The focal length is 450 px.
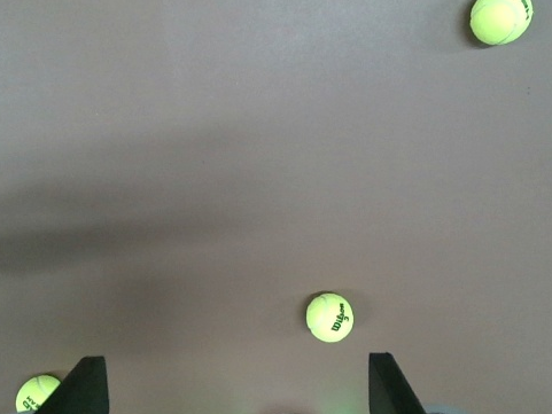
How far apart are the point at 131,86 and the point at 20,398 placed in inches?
19.70

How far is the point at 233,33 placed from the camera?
563 mm

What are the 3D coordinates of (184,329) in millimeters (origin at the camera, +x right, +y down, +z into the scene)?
(-144, 192, 695)

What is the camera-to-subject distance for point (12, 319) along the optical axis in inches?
26.83

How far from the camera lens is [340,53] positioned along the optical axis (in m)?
0.575

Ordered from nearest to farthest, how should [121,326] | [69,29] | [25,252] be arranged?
[69,29] < [25,252] < [121,326]

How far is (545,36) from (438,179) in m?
0.227

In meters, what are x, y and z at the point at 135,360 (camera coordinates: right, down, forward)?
(-0.225, 0.246, 0.709)

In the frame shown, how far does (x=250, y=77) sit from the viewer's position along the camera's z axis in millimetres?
581

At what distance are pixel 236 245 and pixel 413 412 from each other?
0.546m

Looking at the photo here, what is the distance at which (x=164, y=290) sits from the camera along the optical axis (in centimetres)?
67.3

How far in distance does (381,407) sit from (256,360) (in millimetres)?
609

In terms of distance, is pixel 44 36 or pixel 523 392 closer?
pixel 44 36

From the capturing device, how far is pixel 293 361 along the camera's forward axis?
28.29 inches

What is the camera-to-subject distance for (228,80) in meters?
0.581

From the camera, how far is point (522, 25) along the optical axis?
0.522 meters

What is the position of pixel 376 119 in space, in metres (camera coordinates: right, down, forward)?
(0.137, -0.118, 0.603)

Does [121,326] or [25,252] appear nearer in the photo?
[25,252]

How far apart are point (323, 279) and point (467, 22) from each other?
403 millimetres

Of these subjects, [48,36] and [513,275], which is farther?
[513,275]

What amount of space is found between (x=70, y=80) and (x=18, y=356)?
0.448 m

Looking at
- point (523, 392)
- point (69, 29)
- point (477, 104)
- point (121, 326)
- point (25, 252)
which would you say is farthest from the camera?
point (523, 392)

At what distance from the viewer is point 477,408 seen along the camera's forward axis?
29.86 inches
